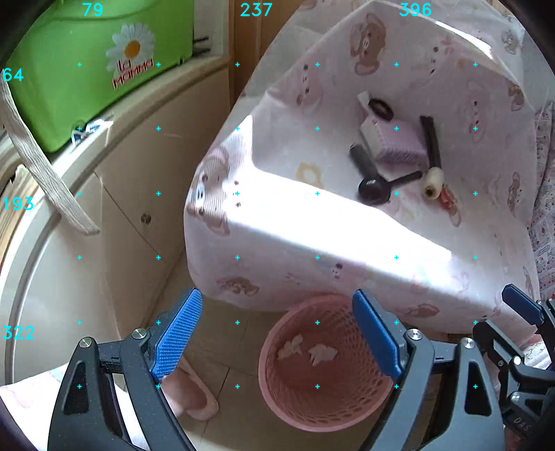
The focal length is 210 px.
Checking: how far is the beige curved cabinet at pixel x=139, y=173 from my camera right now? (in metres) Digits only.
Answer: 0.310
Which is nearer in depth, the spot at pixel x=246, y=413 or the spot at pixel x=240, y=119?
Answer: spot at pixel x=240, y=119
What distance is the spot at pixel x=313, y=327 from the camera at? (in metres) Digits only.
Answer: 0.484
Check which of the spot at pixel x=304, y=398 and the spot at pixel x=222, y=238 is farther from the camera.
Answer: spot at pixel x=304, y=398
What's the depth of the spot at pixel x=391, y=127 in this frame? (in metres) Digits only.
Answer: 0.202
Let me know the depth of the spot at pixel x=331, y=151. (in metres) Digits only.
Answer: 0.212
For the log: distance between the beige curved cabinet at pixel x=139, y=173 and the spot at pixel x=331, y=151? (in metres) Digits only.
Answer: 0.317
